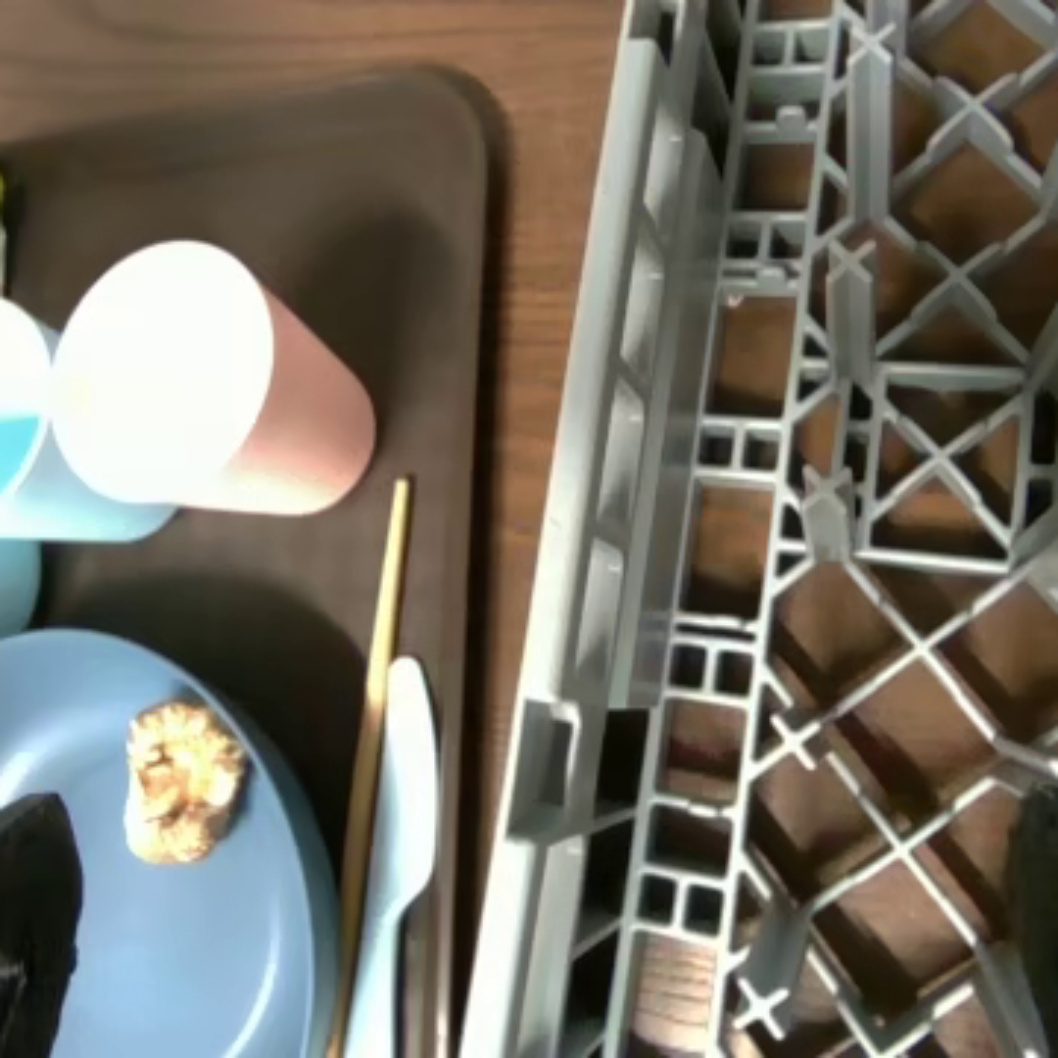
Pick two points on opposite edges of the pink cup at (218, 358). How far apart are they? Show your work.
Physical span ≈ 7.3 cm
Opposite edges: (206, 508), (227, 253)
Span in pixels = √((227 - 206)² + (508 - 253)²) = 256 px
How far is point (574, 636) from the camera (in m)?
0.214
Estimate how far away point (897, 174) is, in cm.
29.0
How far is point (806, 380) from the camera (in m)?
0.292
